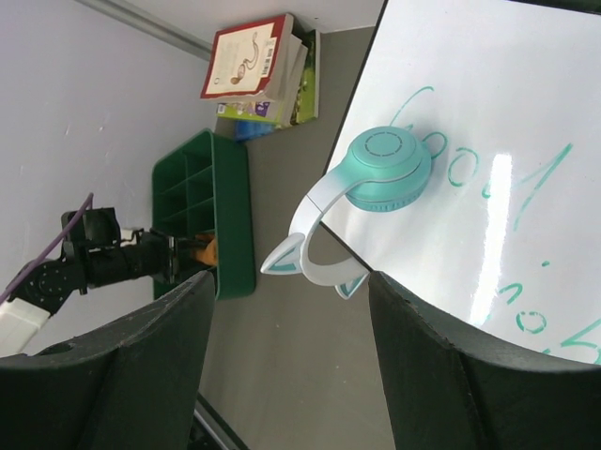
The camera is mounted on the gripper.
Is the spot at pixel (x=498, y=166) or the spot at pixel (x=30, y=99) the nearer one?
the spot at pixel (x=498, y=166)
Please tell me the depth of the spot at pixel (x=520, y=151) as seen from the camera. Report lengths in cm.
approx. 30.3 cm
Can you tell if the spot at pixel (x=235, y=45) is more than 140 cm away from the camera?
no
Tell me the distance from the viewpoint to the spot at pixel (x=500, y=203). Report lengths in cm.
approx. 31.8 cm
